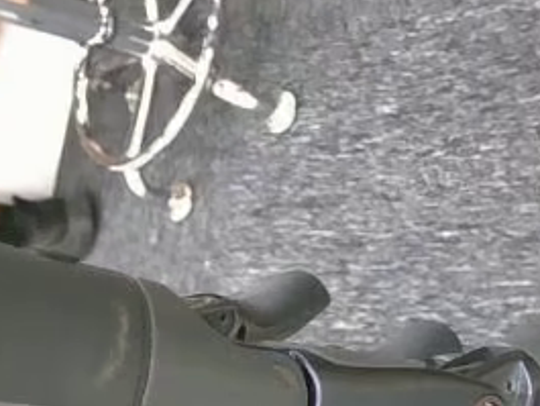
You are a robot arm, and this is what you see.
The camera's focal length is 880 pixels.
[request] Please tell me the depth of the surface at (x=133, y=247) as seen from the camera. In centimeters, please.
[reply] 130.0 cm
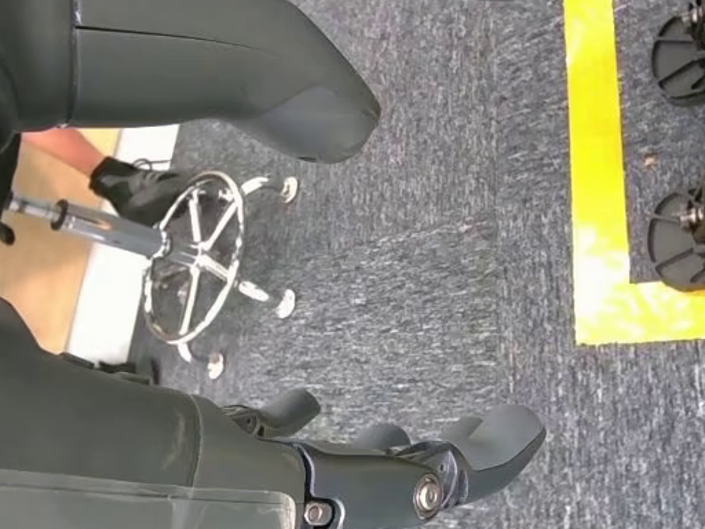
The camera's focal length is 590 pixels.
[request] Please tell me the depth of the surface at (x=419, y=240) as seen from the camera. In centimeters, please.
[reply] 86.4 cm
